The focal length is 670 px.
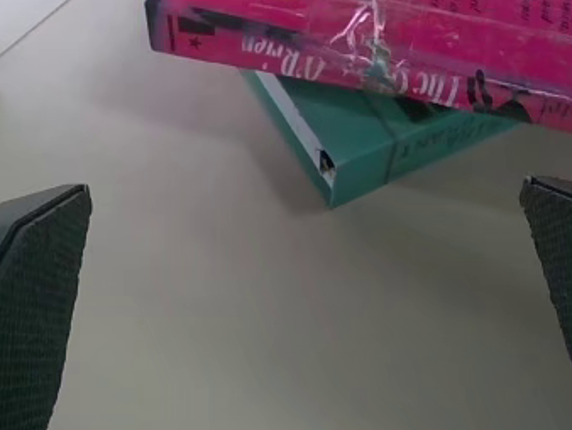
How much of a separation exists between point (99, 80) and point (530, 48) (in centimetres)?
17.5

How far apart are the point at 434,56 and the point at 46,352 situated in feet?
0.609

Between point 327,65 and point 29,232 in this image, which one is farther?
point 327,65

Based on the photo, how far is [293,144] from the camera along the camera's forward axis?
0.270 metres

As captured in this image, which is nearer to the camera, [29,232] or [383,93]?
[29,232]

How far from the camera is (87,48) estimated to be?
29.3 centimetres

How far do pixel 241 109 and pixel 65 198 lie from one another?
0.190 metres

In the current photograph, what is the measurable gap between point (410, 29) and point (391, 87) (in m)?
0.022

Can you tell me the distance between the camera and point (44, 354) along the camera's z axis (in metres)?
0.081

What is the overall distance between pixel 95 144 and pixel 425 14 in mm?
140

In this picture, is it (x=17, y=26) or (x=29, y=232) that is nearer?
(x=29, y=232)

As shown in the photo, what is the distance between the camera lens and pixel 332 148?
239 millimetres

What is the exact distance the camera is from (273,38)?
0.240m

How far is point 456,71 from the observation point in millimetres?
230

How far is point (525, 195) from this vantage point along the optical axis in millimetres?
108

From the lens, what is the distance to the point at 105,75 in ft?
0.937

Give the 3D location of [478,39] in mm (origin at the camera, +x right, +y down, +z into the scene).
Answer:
(68, -62, 236)

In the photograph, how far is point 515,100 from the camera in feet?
0.761

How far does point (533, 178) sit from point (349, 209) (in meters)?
0.155

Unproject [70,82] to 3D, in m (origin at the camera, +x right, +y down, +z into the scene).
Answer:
(-0.095, -0.058, 0.284)

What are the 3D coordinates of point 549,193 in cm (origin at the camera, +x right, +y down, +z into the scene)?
(3.8, -0.3, 9.8)
